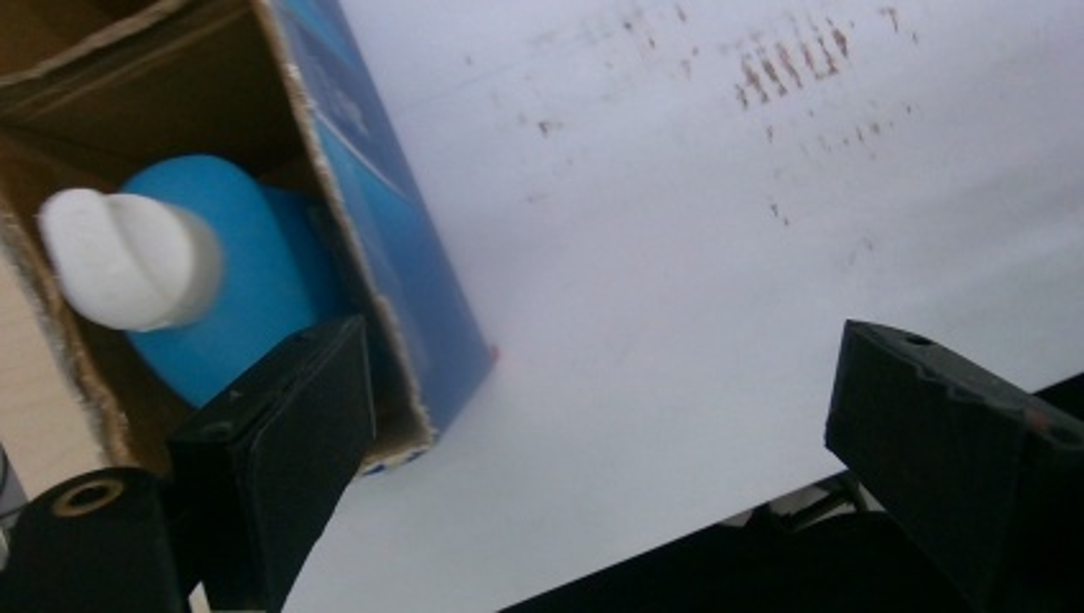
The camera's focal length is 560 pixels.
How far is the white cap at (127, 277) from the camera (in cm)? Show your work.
True size ≈ 3.2 cm
Opposite edges: (122, 327), (136, 195)
Size in the image = √((136 - 122)² + (327 - 195)²) = 133 px
Depth = focal length · true size / size in the image = 560 · 3.2 / 133 = 13.5 cm
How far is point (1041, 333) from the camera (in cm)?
33.2
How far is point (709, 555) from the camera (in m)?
0.430
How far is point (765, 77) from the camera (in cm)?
32.3
